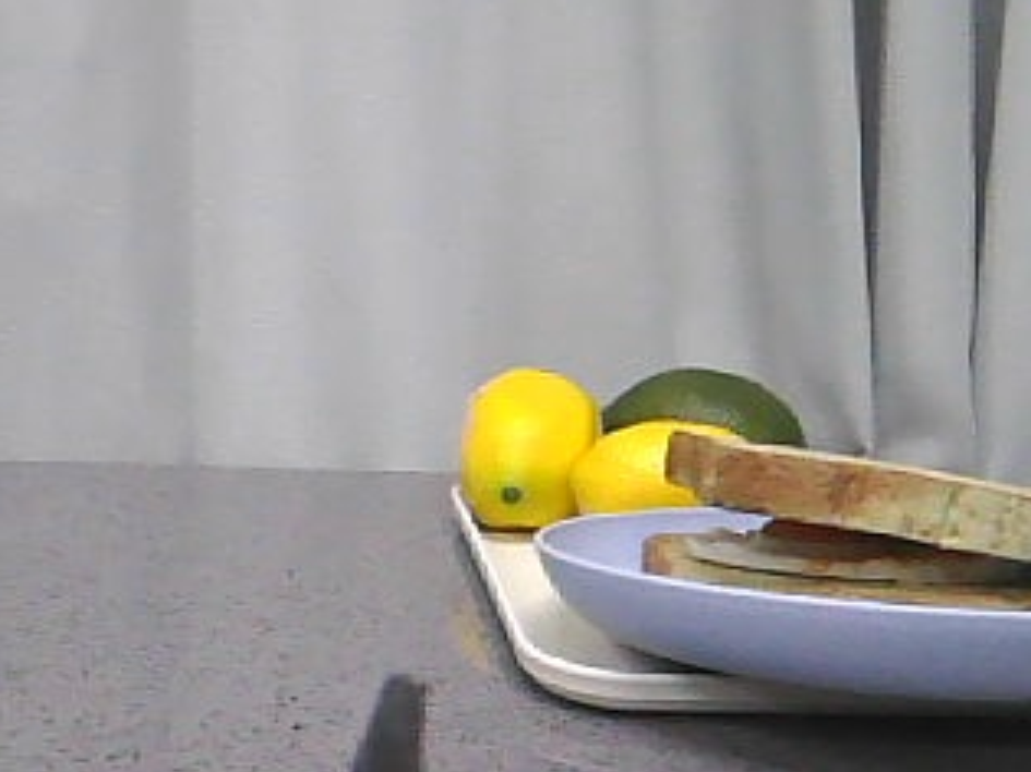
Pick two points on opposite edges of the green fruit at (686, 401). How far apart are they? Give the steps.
True size ≈ 7.4 cm
Edge pixels: (618, 395), (794, 411)
Size in the image = √((794 − 618)² + (411 − 395)²) = 177 px
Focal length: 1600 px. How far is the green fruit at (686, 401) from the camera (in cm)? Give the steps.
Depth = focal length × true size ÷ size in the image = 1600 × 7.4 ÷ 177 = 66.9 cm
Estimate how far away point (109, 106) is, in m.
0.750
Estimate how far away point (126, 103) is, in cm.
75.1
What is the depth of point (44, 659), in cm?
52.2
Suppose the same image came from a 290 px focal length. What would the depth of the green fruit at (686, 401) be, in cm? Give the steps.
Depth = focal length × true size ÷ size in the image = 290 × 7.4 ÷ 177 = 12.1 cm
